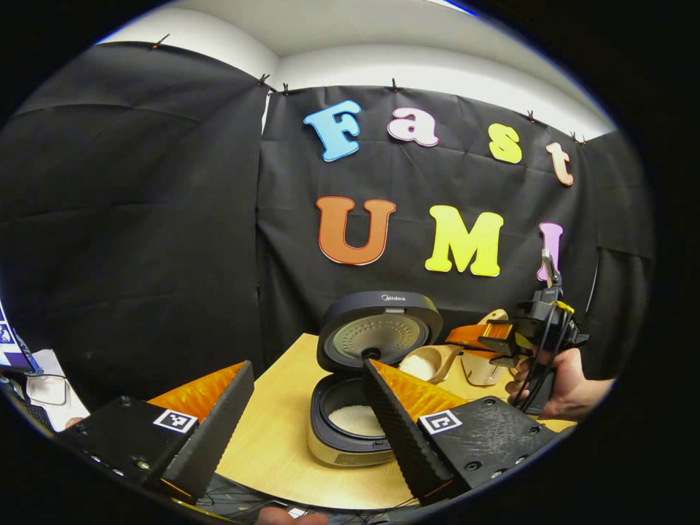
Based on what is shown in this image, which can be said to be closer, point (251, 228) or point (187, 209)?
point (187, 209)

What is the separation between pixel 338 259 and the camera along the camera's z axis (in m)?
0.912

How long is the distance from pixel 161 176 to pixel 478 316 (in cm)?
129.6

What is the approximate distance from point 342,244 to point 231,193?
19.24 inches

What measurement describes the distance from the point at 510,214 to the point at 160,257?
4.288 ft

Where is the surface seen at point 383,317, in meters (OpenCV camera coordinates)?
(0.056, 0.099, 0.362)

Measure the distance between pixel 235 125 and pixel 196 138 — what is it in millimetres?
205

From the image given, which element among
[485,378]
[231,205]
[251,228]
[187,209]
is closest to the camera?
[485,378]

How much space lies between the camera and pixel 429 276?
87.3 centimetres

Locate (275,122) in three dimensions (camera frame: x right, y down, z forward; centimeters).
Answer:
(-31.3, -73.7, 84.4)

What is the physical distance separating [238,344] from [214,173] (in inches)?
31.44

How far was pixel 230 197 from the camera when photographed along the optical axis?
2.485 feet

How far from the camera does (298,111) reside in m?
0.846

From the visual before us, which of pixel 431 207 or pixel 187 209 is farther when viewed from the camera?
pixel 431 207

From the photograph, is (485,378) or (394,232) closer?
(485,378)

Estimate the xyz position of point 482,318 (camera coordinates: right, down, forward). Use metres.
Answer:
(0.569, 0.260, 0.846)

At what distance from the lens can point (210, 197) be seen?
67.9 cm

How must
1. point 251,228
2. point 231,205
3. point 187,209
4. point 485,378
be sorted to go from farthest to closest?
1. point 251,228
2. point 231,205
3. point 187,209
4. point 485,378

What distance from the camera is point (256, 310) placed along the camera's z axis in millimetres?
952

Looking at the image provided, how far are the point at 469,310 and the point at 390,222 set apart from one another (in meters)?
0.522

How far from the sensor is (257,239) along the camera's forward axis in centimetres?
92.7

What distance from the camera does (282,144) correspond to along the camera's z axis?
87.0 centimetres

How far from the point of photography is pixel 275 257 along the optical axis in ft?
3.080
